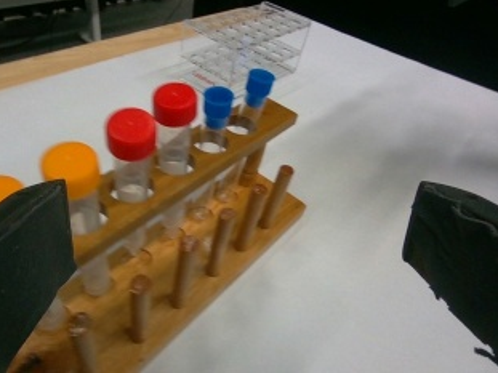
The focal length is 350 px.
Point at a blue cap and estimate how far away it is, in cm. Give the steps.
Pixel: (218, 104)
Endpoints: (218, 87), (218, 128)
Apparent size = 128 - 87 = 41 px
Actual size ~ 2.2 cm
Distance from the camera = focal length * actual size / apparent size = 350 * 2.2 / 41 = 18.8 cm
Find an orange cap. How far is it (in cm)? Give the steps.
Pixel: (69, 164)
Endpoints: (42, 171), (98, 171)
Apparent size = 98 - 42 = 56 px
Actual size ~ 2.0 cm
Distance from the camera = focal length * actual size / apparent size = 350 * 2.0 / 56 = 12.5 cm
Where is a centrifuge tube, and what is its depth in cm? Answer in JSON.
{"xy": [130, 124], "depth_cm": 13.9}
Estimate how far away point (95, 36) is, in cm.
183.2
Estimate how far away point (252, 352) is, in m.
0.21
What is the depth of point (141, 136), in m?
0.14
